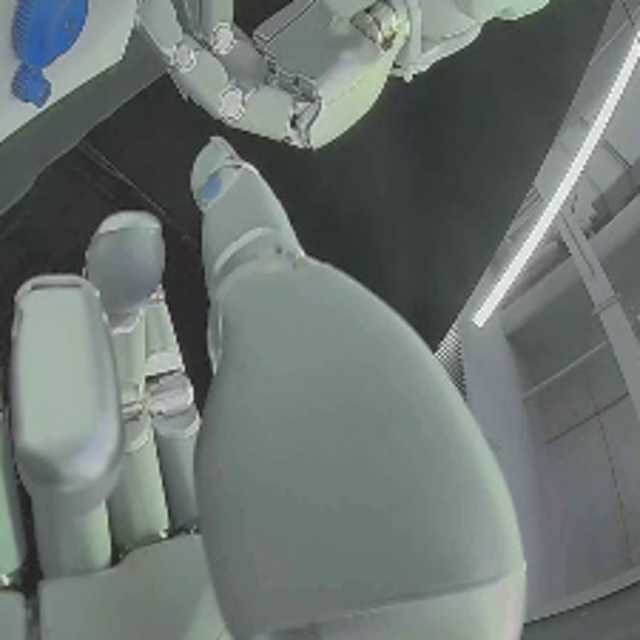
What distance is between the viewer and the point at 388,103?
95.9 centimetres

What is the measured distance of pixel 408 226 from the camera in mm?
1161

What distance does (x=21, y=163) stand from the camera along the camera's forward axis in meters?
0.24

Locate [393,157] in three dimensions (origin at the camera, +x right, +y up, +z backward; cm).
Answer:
(21.7, 36.0, -104.4)

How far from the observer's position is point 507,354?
2613 millimetres

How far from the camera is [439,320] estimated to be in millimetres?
1372

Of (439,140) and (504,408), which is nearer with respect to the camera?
(439,140)

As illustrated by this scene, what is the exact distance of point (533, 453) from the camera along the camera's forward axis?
230.4 cm

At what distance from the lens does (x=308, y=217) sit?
1100 mm

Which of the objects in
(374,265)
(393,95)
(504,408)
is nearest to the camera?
(393,95)

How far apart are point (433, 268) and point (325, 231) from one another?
15.03 inches

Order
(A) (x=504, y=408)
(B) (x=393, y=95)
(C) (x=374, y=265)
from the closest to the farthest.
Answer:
(B) (x=393, y=95) → (C) (x=374, y=265) → (A) (x=504, y=408)

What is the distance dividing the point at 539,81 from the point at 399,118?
42.6 cm

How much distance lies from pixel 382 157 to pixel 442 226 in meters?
0.27

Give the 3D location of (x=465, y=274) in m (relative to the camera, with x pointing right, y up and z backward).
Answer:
(0.494, 0.118, -1.269)

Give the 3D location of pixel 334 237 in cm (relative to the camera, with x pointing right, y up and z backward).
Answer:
(4.6, 20.1, -116.9)

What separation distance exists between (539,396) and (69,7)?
120.25 inches

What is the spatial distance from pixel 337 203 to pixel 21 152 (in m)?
0.94

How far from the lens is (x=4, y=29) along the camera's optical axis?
0.14 meters

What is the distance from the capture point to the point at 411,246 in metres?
1.20

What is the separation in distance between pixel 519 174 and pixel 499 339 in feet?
5.54

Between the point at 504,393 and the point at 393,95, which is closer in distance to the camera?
the point at 393,95
